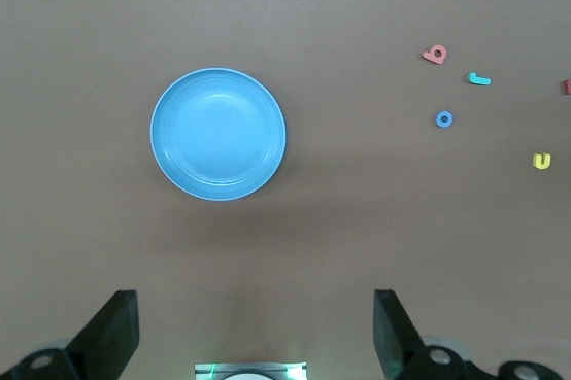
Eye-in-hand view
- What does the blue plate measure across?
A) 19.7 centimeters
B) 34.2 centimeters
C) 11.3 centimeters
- A
